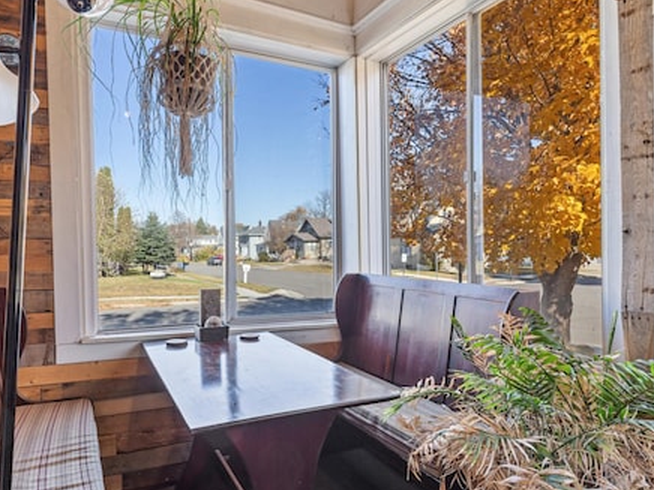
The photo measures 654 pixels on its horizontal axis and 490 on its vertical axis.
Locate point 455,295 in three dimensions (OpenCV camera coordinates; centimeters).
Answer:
(59, 24, 216)

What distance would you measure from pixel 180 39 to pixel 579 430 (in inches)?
71.6

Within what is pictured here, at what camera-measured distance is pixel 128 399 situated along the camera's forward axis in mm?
2219

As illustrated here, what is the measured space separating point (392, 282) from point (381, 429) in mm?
864

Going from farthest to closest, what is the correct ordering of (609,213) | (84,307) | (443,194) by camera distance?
(443,194)
(84,307)
(609,213)

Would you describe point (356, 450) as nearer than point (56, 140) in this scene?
No

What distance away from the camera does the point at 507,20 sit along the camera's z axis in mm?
2262

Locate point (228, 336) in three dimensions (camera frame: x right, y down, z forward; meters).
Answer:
(-0.55, 0.51, 2.38)

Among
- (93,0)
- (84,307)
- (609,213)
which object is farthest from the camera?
(84,307)

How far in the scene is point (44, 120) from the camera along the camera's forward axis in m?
2.04

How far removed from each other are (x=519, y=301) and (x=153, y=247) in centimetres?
187

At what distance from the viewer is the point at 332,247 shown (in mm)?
3127

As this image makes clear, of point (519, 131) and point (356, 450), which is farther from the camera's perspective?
point (356, 450)

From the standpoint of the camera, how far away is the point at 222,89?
201 cm

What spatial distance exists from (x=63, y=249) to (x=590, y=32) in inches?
100

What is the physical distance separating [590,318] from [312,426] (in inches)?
47.9

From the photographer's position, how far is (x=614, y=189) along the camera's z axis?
1.77m

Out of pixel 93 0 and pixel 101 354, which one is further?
pixel 101 354

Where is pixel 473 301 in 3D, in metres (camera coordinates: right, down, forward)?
(0.64, 0.25, 2.06)

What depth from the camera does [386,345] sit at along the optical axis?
2.49m

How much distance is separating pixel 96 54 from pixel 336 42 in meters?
1.56

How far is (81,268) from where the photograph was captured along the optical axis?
2.12 metres

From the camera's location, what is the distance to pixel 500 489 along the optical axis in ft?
3.52
